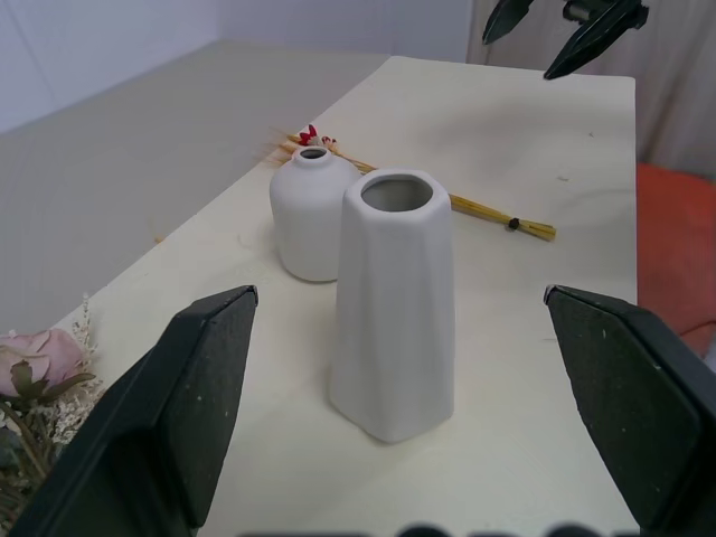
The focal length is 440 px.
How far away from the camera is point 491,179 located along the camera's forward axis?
0.433 m

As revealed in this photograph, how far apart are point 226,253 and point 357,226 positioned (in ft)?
0.727

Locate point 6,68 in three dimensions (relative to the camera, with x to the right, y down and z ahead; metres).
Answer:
(-0.487, -0.280, 0.601)

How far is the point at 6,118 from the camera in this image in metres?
0.611

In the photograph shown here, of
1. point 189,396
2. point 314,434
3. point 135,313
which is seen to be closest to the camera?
point 189,396

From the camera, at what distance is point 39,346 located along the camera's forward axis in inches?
9.00

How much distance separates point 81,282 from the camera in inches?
13.74

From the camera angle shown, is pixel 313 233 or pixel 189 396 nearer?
pixel 189 396

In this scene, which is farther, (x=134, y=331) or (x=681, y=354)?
(x=134, y=331)

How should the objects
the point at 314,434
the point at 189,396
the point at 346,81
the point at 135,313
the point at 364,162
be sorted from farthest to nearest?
1. the point at 346,81
2. the point at 364,162
3. the point at 135,313
4. the point at 314,434
5. the point at 189,396

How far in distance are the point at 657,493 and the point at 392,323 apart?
139mm

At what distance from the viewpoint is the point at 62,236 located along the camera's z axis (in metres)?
0.397

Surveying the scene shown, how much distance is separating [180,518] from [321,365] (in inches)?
8.34

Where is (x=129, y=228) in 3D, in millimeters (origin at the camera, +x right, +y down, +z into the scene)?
(-210, -39, 402)

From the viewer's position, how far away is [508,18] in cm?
35.2

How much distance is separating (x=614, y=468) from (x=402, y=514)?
160 millimetres

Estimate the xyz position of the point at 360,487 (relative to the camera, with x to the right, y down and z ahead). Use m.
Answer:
(0.001, 0.110, 0.222)

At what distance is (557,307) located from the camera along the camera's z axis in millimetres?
100

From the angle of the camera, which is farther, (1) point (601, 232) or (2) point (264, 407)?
(1) point (601, 232)

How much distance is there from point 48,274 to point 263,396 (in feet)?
0.756

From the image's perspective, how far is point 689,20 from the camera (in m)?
1.212

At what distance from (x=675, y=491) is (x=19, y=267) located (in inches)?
17.75

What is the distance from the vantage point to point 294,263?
33.2 centimetres
